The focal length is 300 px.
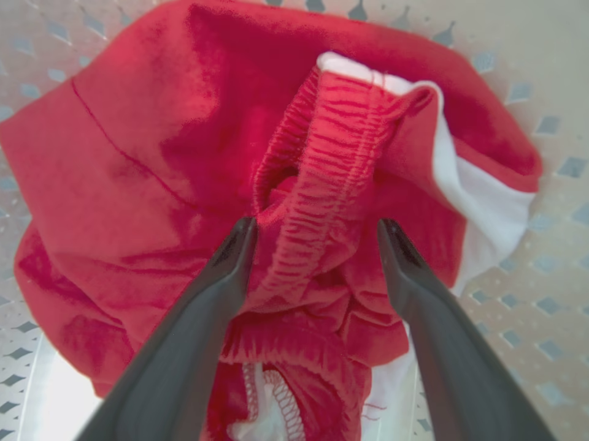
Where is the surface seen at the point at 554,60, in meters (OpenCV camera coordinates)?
(0.067, -0.041, 0.070)

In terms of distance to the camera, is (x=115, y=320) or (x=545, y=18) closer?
(x=545, y=18)

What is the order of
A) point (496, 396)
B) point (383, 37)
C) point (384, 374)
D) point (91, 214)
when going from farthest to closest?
point (384, 374) → point (91, 214) → point (383, 37) → point (496, 396)

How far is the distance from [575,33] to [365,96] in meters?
0.051

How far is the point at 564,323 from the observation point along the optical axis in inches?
3.46

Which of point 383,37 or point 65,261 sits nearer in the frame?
point 383,37

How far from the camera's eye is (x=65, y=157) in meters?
0.103

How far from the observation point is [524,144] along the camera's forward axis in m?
0.084

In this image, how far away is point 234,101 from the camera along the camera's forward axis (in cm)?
10.4

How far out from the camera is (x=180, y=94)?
0.097m

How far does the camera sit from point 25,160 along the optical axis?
10.4 centimetres

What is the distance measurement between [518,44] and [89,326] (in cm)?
17.6

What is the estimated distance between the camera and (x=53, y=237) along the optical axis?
112mm

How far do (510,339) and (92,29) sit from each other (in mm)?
183

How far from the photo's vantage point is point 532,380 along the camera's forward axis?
99 mm

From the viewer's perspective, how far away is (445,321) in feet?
0.220

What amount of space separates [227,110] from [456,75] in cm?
7.3

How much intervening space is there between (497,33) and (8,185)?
17.3cm

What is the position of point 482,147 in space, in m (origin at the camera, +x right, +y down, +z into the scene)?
(0.058, -0.022, 0.089)

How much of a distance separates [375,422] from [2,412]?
176 millimetres

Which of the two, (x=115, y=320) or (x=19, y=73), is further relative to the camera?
(x=115, y=320)

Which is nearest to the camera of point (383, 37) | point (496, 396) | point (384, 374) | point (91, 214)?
point (496, 396)

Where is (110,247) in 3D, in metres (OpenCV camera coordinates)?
(-0.068, 0.010, 0.113)
